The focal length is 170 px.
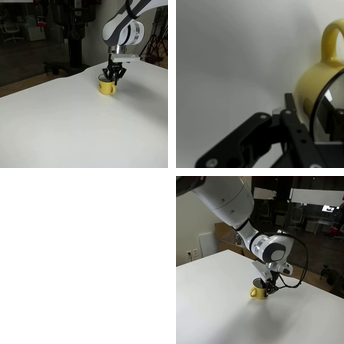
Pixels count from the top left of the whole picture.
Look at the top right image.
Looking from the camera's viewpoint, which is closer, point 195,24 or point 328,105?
point 328,105

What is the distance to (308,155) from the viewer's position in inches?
2.95

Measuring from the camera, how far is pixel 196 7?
0.166 meters

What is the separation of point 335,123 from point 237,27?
0.410 ft

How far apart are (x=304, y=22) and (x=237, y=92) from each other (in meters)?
0.099

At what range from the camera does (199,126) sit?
0.626 feet

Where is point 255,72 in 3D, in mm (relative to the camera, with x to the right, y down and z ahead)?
(-5, -12, 180)

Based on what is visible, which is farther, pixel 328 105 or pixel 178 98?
pixel 178 98

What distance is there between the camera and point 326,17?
0.169 metres

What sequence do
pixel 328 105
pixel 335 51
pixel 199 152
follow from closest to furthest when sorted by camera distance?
1. pixel 328 105
2. pixel 335 51
3. pixel 199 152

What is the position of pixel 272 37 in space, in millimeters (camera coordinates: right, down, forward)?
(13, -47, 172)

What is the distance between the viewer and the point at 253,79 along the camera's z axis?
7.12 inches

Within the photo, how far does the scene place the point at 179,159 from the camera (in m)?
0.198

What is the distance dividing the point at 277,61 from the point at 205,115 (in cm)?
9.5

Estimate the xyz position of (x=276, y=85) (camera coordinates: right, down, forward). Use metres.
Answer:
(0.018, 0.002, 0.182)

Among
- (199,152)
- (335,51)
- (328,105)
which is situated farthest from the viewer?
(199,152)

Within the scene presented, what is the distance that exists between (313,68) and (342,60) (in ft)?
0.111

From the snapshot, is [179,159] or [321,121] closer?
[321,121]

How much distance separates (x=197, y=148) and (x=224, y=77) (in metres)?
0.086

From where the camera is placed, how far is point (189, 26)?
0.170 metres

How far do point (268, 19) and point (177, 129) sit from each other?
149mm

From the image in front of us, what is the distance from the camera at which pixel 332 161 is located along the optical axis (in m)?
0.081

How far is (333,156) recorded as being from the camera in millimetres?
84
